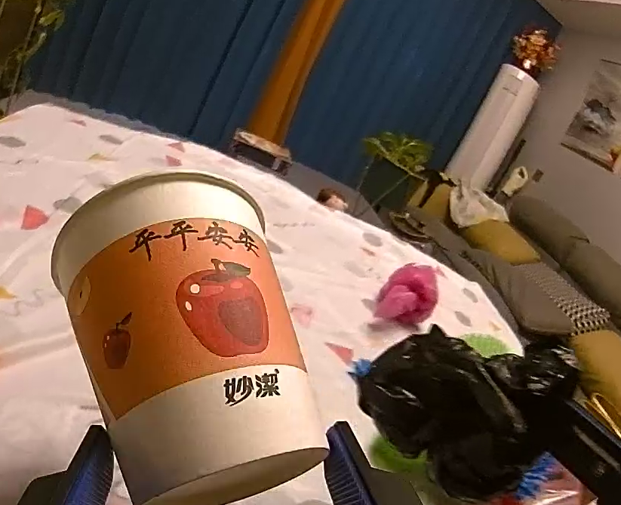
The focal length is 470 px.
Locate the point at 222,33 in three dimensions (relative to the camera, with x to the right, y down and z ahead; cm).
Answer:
(-53.4, -153.0, 289.2)

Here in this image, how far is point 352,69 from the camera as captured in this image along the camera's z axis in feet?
10.40

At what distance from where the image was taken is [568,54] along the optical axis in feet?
10.10

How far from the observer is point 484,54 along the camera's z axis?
3.26 meters

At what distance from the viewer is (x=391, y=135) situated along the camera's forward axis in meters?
1.60

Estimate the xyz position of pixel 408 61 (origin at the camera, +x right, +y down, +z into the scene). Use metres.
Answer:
(0.780, -1.435, 3.207)

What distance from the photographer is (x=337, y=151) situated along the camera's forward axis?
3.40 m

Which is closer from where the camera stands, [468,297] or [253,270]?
[253,270]

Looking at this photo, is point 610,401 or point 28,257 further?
point 610,401

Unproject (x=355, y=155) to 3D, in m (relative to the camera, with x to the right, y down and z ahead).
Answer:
(0.357, -0.739, 3.446)

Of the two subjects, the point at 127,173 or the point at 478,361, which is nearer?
the point at 478,361

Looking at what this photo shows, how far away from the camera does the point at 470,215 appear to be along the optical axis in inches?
108.75

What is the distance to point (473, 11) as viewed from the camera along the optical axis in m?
3.09

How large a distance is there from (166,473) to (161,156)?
51.7 centimetres

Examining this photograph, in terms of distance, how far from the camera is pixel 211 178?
12.3cm

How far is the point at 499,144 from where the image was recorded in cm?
325.5

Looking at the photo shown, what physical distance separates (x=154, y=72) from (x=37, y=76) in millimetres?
862

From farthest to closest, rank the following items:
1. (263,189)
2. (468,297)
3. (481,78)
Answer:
(481,78), (468,297), (263,189)

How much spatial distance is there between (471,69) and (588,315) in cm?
218.7

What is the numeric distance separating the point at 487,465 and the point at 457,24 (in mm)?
3680

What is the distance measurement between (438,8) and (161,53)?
2.05m

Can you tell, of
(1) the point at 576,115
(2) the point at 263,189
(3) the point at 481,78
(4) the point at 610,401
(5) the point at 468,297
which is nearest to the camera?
(2) the point at 263,189

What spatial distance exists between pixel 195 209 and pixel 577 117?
3.57 metres
